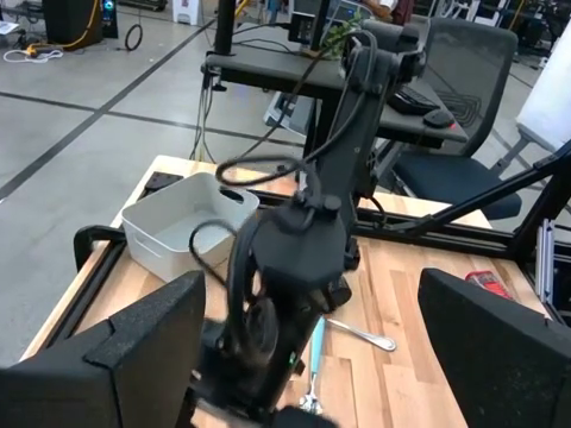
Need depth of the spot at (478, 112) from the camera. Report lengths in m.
around 1.788 metres
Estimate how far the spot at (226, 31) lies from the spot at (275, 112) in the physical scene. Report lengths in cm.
around 104.8 centimetres
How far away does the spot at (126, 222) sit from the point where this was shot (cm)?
around 54.7 centimetres
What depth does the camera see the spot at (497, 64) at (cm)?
around 170.9 centimetres
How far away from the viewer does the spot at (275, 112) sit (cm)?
around 213.2 centimetres
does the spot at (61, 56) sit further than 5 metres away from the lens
no
